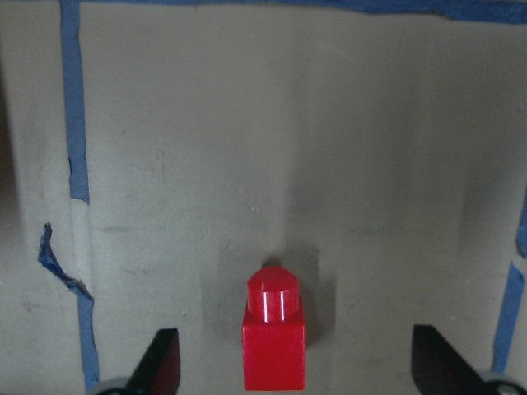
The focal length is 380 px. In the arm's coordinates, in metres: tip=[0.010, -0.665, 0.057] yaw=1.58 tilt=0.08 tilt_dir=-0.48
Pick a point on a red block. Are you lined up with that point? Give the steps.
Red block: at (273, 329)
Going straight down, the gripper lands at: (291, 302)
Error right in the image ≈ -0.009 m
Error up in the image ≈ -0.011 m
Image right, in the arm's axes = (cos(yaw), sin(yaw)) = (cos(1.58), sin(1.58)) = (-0.009, 1.000)
Image up, in the arm's axes = (-sin(yaw), cos(yaw)) = (-1.000, -0.009)
Move = error right * image right + error up * image up = -0.009 * (-0.009, 1.000) + (-0.011) * (-1.000, -0.009) = (0.011, -0.009) m
Target = tip + move = (0.010, -0.665) + (0.011, -0.009) = (0.021, -0.674) m
Distance to move = sqrt(0.011^2 + (-0.009)^2) = 0.014 m
Lined up (within 0.02 m)? 0.014 < 0.02, so yes
